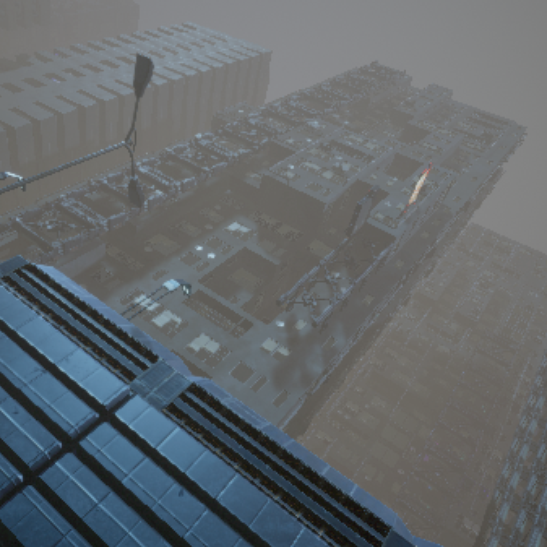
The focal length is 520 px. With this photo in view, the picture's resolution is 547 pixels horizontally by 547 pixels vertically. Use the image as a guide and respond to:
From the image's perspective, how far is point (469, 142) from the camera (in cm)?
6702

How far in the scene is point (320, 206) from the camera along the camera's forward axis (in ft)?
140

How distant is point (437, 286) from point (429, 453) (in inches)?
1210

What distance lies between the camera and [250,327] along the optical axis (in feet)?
113

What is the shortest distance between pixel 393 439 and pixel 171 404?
54.2 metres

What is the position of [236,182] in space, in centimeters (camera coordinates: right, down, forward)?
(-351, -803, 4592)

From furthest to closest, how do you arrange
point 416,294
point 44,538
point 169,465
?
point 416,294
point 169,465
point 44,538

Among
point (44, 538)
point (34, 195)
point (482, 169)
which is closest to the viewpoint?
point (44, 538)

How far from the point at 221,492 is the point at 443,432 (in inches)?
2335

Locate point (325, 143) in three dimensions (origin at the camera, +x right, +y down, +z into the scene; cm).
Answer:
(453, -1220, 5023)

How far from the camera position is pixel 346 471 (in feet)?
187

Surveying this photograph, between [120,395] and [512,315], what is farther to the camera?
[512,315]

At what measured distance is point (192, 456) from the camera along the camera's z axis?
10.1m

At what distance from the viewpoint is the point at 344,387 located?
65374 millimetres

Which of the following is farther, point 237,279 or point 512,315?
point 512,315

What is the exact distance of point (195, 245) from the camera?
39.1m

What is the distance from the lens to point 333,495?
1089 centimetres

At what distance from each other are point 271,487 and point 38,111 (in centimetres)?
5181

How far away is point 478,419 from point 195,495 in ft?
202

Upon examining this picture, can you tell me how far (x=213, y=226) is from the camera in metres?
41.8

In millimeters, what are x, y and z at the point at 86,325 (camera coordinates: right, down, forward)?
(-4861, 1345, 12870)

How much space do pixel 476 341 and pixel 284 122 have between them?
43142 mm

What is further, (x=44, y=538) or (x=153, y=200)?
(x=153, y=200)
